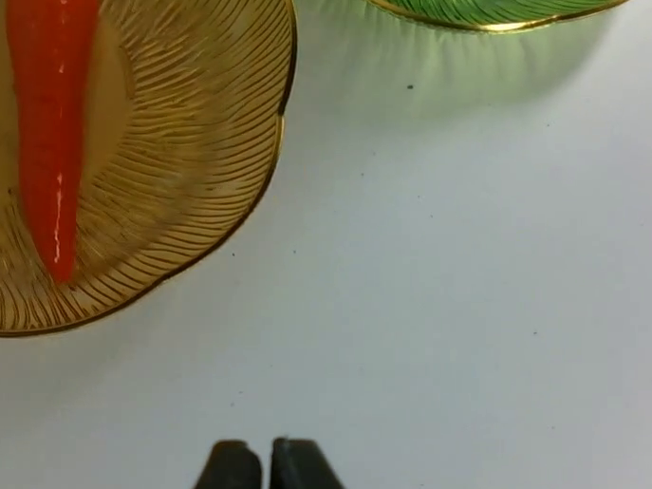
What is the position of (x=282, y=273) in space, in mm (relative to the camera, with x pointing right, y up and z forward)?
(-20, -14, 400)

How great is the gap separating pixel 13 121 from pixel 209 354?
0.460 ft

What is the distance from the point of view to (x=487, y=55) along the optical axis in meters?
0.453

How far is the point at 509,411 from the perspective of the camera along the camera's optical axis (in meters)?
0.403

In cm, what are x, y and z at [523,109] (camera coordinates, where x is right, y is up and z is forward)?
(9.9, 6.8, 44.9)

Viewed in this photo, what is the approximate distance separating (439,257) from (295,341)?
0.269 feet

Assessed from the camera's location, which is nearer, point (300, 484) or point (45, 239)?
point (300, 484)

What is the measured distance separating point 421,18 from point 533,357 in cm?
16.7

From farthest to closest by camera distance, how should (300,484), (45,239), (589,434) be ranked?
(589,434)
(45,239)
(300,484)

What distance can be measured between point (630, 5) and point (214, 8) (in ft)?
0.735

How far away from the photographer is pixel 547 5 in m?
0.443

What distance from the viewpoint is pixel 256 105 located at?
0.392 metres

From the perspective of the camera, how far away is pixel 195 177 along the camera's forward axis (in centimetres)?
39.2

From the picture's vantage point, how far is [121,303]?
0.348m

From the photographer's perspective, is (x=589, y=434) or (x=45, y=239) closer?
(x=45, y=239)

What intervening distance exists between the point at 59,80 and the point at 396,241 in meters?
0.171

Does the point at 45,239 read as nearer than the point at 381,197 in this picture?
Yes

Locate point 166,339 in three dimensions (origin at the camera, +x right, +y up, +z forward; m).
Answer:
(-0.072, -0.043, 0.380)

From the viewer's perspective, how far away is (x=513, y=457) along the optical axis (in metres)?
0.398

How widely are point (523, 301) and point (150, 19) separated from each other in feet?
0.734

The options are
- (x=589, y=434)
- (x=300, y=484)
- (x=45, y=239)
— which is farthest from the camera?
(x=589, y=434)

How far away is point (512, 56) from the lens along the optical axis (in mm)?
456

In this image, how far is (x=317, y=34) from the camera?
0.437m
